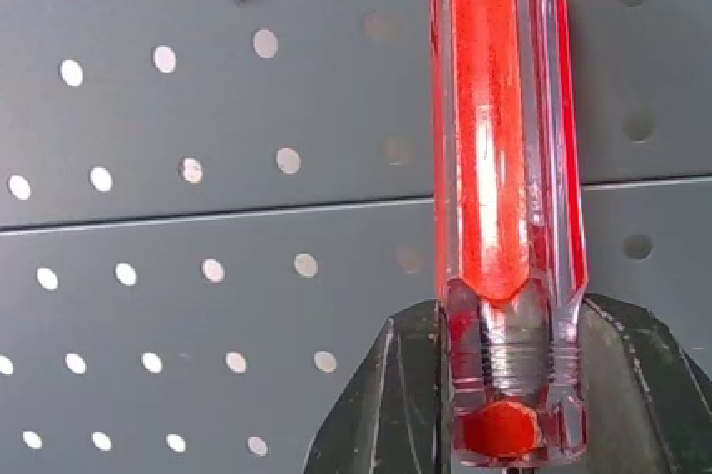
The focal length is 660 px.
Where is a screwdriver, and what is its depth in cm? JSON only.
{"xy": [509, 240], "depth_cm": 9.7}
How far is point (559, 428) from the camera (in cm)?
9.5
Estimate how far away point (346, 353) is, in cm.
15.6
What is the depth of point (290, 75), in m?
0.137
